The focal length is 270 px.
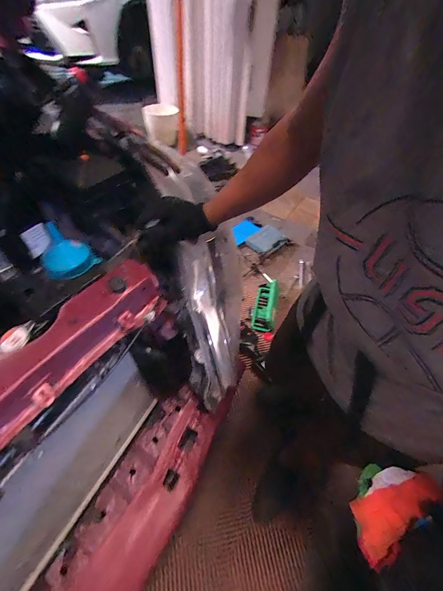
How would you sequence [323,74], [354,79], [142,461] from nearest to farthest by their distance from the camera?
[354,79]
[323,74]
[142,461]

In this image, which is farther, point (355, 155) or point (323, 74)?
point (323, 74)

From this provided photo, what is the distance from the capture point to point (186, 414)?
593 millimetres

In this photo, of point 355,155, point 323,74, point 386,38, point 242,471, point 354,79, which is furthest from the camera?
point 242,471

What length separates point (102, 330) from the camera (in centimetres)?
45.8

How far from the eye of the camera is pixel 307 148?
400mm

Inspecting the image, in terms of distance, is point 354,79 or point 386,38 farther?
point 354,79

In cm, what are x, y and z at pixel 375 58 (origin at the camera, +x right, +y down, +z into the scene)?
(11.1, -17.2, 19.6)

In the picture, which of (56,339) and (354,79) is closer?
(354,79)

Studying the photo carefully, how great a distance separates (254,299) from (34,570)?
4.245 feet

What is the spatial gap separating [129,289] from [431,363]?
0.430 m

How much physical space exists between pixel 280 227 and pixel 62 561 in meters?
1.884

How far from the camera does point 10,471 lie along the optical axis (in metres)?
0.404

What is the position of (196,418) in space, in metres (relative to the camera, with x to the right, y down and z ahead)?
(-0.054, 0.269, 0.592)

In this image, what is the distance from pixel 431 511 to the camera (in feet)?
1.251

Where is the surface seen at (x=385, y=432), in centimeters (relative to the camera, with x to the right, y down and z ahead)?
(26.1, 21.7, 43.0)

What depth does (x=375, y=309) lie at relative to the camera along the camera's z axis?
301 millimetres

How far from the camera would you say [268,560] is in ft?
2.946

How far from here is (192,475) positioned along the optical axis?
0.550m

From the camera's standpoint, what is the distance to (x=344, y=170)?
256 millimetres

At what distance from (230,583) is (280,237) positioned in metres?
1.719

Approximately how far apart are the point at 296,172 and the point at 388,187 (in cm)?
23.6

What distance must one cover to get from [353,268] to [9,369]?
477mm
